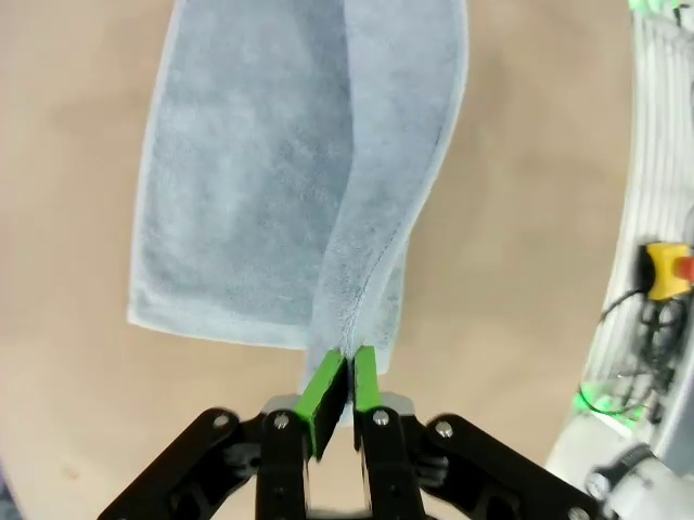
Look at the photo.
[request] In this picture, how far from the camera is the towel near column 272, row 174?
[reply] 0.252 m.
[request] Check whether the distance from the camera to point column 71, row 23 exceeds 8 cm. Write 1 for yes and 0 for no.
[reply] 1
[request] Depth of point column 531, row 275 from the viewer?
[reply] 0.300 m.
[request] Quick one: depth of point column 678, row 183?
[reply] 0.474 m.
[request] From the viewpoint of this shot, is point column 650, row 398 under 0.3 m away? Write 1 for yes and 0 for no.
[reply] 0
